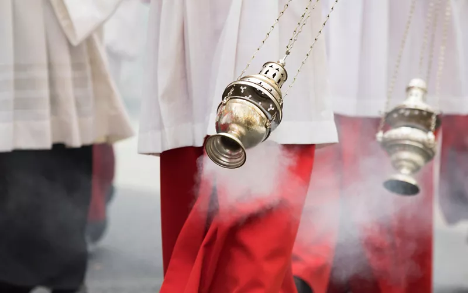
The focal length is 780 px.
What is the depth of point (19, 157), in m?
1.910
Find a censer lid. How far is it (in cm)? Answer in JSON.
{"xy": [413, 109], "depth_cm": 174.8}
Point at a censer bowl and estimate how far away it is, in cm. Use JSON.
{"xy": [236, 132], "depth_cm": 135.9}
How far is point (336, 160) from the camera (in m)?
1.897
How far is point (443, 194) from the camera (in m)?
2.285
